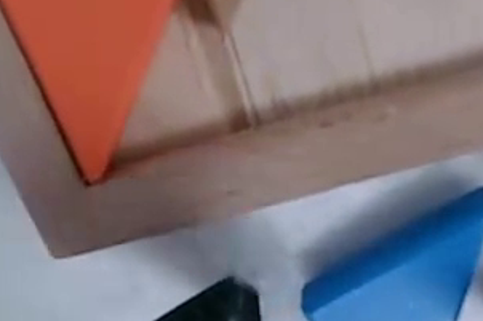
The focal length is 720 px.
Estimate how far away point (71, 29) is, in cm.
9.8
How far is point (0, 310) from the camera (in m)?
0.127
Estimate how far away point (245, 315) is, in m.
0.118
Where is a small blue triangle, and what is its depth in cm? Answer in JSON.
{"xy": [403, 297], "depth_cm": 11.8}
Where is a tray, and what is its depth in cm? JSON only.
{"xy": [407, 122], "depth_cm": 10.7}
